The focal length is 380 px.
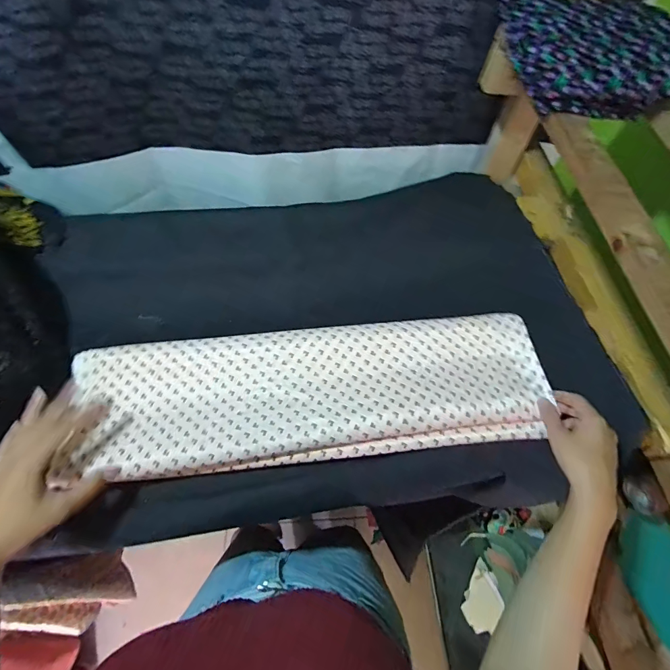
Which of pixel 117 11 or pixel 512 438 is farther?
pixel 117 11

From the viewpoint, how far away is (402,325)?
0.52 metres

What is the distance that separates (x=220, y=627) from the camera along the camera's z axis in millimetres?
292

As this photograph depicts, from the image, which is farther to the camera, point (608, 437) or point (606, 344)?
point (606, 344)

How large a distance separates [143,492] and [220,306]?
10.86 inches

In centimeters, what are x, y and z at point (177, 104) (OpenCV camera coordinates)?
(-27.4, -40.3, 64.1)

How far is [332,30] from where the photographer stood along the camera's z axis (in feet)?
1.81

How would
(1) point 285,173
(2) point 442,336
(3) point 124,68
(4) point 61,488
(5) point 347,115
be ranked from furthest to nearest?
(1) point 285,173, (5) point 347,115, (3) point 124,68, (2) point 442,336, (4) point 61,488

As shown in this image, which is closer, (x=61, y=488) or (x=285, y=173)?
(x=61, y=488)

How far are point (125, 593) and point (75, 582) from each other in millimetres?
168

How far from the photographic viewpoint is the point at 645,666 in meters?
0.40

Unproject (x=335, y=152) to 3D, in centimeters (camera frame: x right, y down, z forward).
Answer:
(0.2, -39.8, 79.5)

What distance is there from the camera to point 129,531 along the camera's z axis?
42.4cm

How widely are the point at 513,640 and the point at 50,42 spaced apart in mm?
938

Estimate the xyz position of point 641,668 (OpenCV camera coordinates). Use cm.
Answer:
(31.6, 34.2, 40.3)

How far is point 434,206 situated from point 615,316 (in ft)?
1.03

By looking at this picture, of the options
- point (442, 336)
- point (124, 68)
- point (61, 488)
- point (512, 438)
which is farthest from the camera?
point (124, 68)

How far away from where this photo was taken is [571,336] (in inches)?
21.42

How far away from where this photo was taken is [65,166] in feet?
2.30

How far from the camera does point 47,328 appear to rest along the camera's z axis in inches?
20.29

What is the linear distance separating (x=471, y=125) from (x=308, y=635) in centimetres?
80.4

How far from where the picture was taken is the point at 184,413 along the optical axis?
1.497 feet

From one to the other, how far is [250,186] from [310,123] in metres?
0.21
